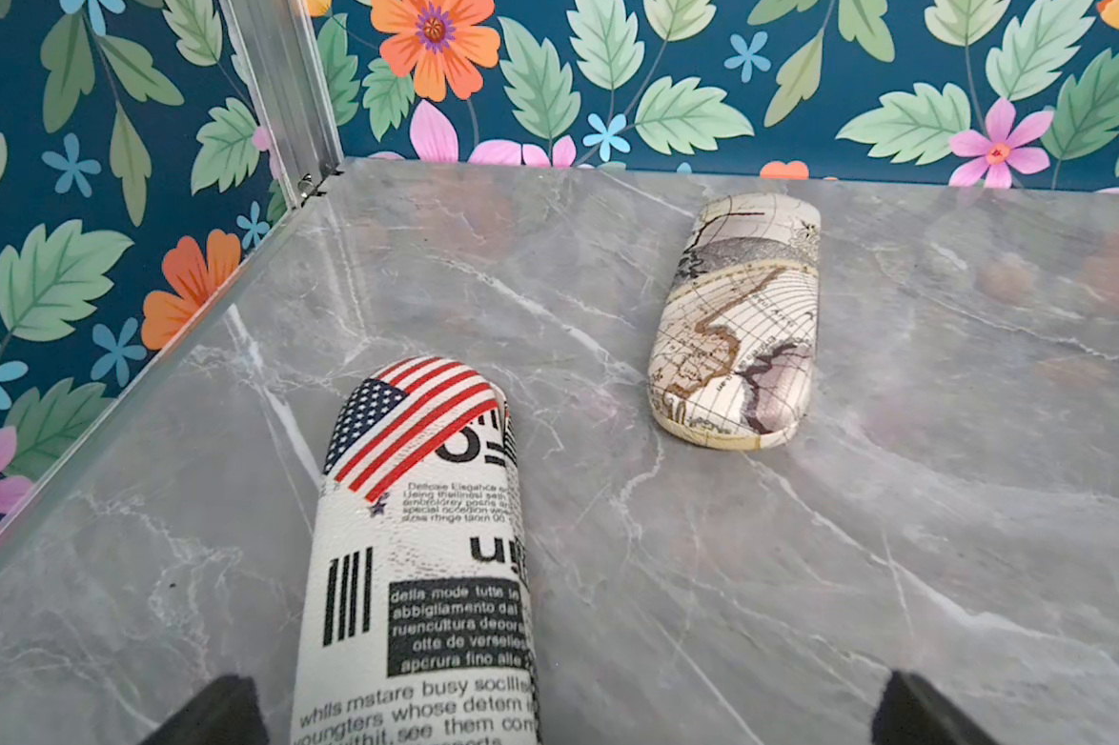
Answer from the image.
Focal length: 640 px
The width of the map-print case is 6.0 cm.
